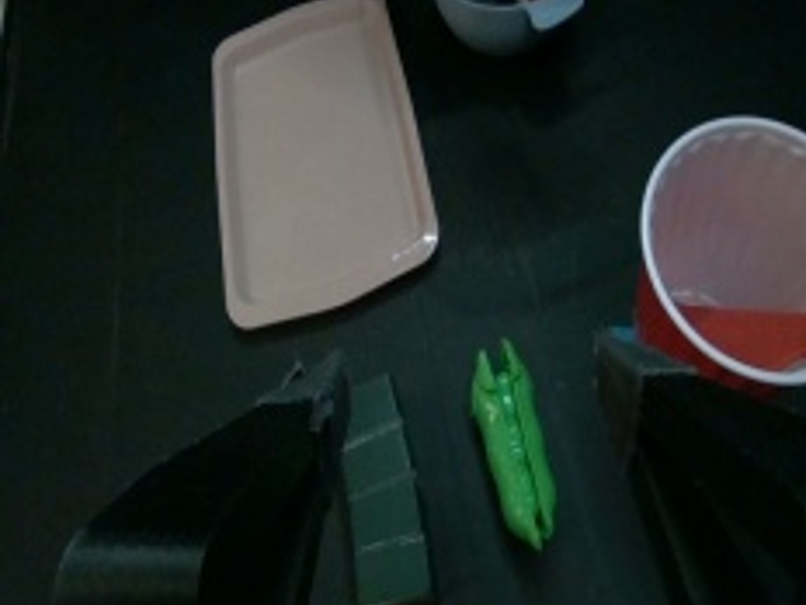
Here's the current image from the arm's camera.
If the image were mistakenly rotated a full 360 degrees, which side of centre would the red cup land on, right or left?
right
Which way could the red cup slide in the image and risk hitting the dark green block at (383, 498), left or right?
left
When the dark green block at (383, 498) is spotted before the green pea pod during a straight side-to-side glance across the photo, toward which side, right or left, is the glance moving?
right
